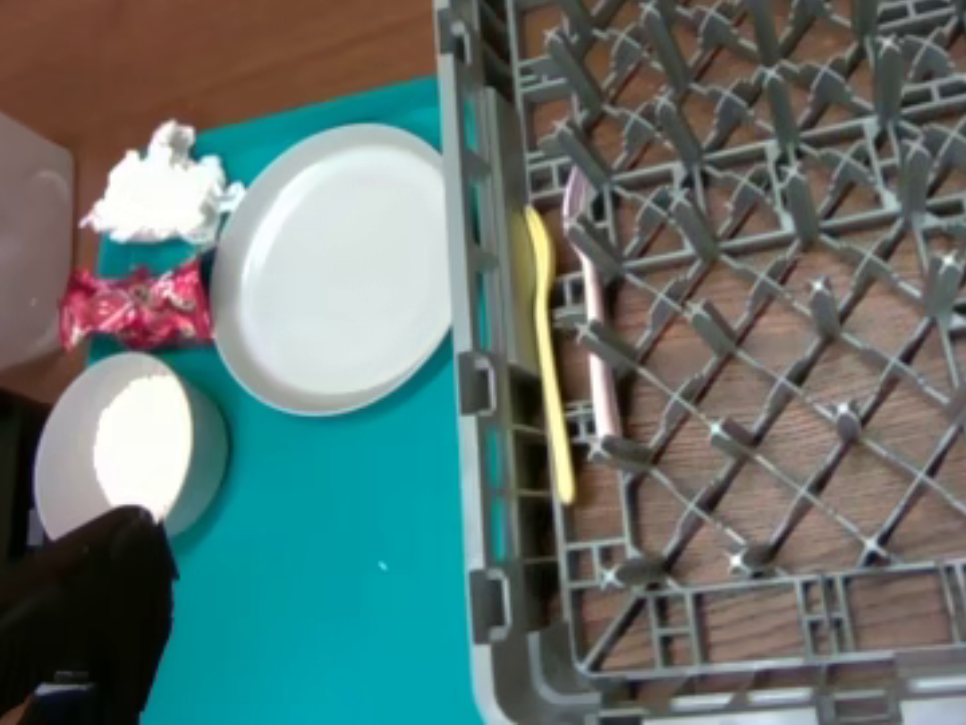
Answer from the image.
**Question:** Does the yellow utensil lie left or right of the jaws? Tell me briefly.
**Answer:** To bring the tool in line with the yellow utensil, nudge it left.

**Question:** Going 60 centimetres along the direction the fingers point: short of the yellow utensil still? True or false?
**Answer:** False.

